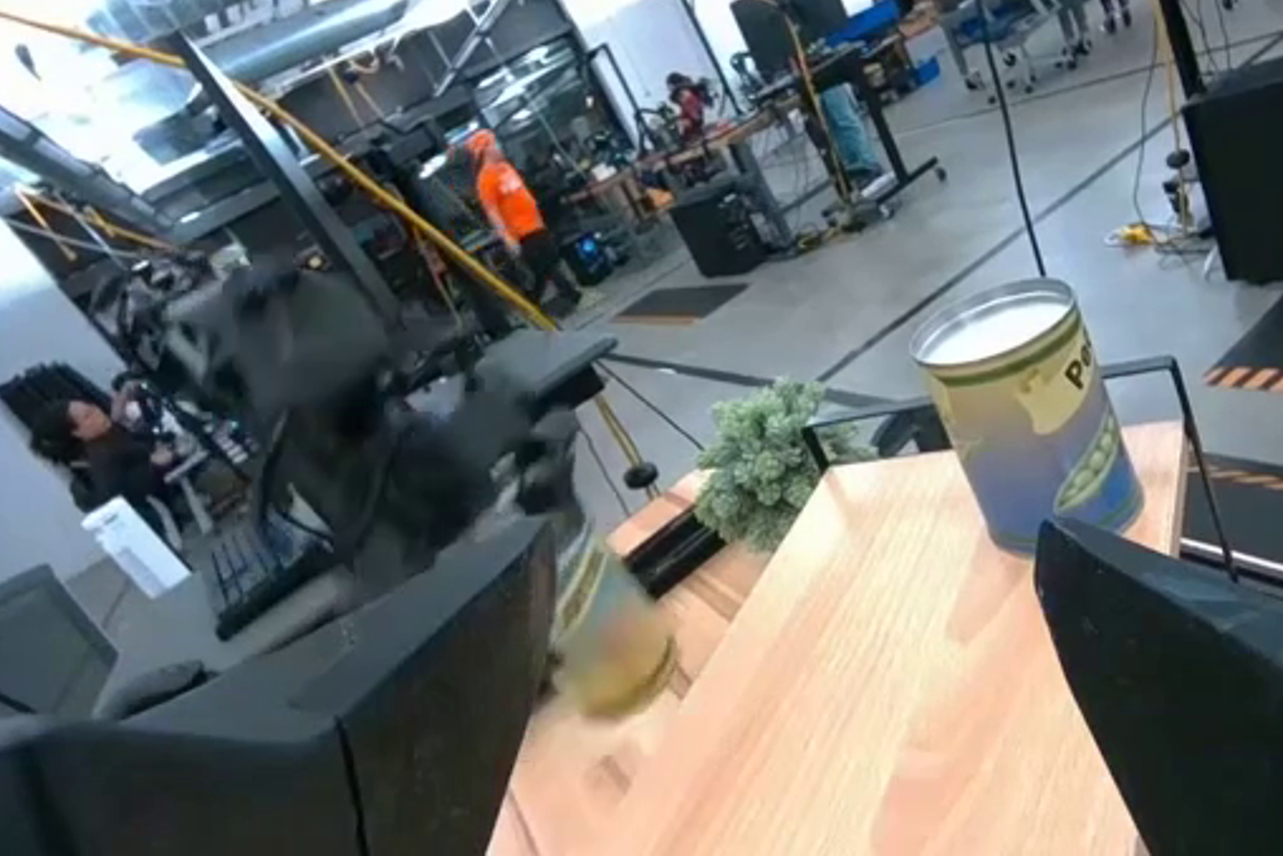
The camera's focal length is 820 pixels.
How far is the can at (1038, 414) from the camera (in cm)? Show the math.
Real span ≈ 6.0 cm
Edges: (954, 444), (1104, 392)
Span in the image = √((1104 − 954)² + (444 − 392)²) = 159 px
Depth = focal length × real span / span in the image = 820 × 6.0 / 159 = 30.9 cm
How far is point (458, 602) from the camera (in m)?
0.078
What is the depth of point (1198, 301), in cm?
238.7
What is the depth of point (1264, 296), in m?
2.248
